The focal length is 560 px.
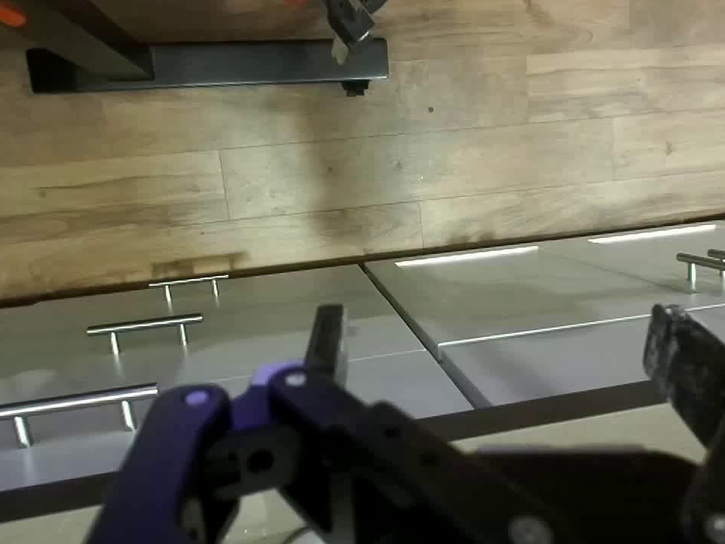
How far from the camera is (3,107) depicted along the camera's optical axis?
1.156 metres

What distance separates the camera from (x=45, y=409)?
430mm

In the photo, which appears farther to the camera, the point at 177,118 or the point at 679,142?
the point at 679,142

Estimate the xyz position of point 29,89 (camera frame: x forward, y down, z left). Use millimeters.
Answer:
(1156, -365, 661)

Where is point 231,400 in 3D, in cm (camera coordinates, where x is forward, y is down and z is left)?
(11.7, 2.7, 2.7)

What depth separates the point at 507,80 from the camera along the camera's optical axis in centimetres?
126.6

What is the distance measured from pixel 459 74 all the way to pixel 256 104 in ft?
1.500

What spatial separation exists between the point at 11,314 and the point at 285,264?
518mm

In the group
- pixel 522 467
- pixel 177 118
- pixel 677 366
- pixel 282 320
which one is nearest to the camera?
pixel 522 467

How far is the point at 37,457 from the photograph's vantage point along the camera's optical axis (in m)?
0.410

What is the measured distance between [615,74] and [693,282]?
766 mm

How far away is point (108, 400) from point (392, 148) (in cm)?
94.3

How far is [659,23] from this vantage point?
1.287 metres

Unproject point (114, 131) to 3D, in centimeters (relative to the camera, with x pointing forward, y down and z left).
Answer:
(118.7, -29.1, 51.1)

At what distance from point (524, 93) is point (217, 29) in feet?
2.255

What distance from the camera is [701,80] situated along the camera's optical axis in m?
1.321

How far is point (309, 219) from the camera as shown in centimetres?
126.4

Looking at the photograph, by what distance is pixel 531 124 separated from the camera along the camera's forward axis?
1289 mm

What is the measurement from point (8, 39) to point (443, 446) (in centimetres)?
135.3

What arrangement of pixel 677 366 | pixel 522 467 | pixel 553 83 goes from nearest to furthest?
pixel 522 467 → pixel 677 366 → pixel 553 83

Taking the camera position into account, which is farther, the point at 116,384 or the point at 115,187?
the point at 115,187

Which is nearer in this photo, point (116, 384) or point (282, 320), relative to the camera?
point (116, 384)

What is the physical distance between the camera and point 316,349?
0.133 meters
